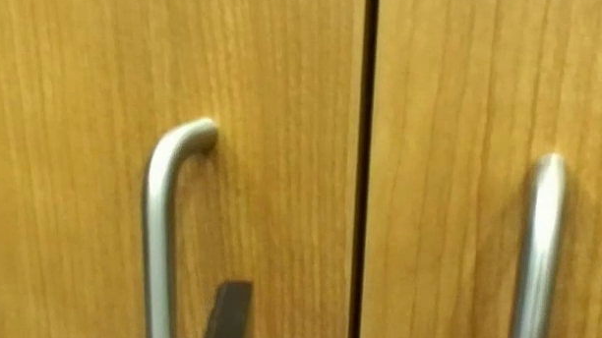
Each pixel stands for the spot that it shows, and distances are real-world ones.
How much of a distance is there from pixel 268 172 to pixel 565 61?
0.292 feet

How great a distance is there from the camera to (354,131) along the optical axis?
20.5 cm

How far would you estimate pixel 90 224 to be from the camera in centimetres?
24.8

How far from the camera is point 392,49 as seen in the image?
0.641 feet

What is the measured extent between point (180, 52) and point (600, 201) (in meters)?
0.13

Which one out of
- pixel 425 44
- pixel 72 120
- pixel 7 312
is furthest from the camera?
pixel 7 312

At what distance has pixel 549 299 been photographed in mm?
164

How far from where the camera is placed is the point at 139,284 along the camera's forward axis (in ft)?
0.81

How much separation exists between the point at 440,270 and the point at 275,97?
0.07 meters

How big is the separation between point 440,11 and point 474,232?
0.197 ft

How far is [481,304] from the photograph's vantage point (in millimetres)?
203

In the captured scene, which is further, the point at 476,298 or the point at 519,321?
the point at 476,298

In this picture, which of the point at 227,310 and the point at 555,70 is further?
the point at 555,70

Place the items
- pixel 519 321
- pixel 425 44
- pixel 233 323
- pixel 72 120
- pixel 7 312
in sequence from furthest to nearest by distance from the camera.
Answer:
pixel 7 312
pixel 72 120
pixel 425 44
pixel 519 321
pixel 233 323

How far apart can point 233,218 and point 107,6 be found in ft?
0.24

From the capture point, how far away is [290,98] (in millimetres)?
211

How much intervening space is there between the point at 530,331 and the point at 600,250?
0.04 metres

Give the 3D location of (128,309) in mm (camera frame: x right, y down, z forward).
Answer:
(-61, 49, 251)

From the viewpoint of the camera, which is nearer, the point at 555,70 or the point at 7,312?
the point at 555,70

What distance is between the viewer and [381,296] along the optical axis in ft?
0.70

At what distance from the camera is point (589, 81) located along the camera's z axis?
17.9 cm

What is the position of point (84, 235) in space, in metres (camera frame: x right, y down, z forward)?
(-0.075, 0.023, 0.250)

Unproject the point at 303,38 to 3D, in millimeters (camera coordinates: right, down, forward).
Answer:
(1, -36, 205)
